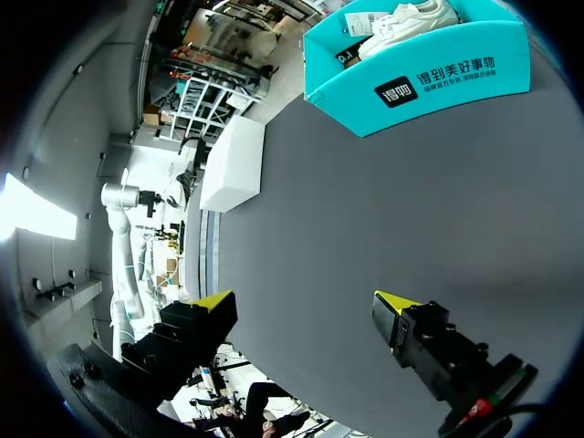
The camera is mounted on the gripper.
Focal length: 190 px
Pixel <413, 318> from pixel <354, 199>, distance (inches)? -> Roughly 12.4in
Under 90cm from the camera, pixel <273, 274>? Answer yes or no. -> Yes
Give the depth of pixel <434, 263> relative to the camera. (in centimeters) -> Roughly 23.6cm
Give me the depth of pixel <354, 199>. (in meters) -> Roughly 0.362m
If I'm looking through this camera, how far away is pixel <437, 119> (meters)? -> Roughly 0.234m
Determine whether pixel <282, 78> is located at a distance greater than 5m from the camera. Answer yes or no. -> No
